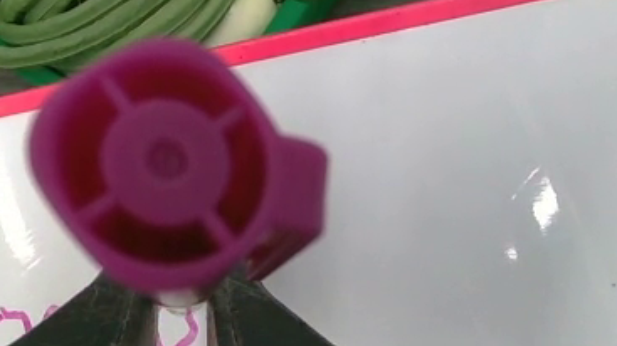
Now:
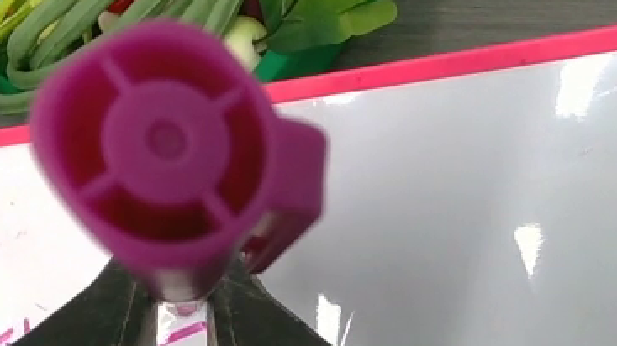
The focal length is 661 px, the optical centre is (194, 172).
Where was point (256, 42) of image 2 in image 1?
out of view
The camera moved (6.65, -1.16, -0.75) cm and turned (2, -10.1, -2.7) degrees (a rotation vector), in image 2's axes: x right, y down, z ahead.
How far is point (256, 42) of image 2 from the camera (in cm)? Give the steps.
Match in image 1: out of view, so can't triangulate
Estimated depth ≈ 31.2 cm
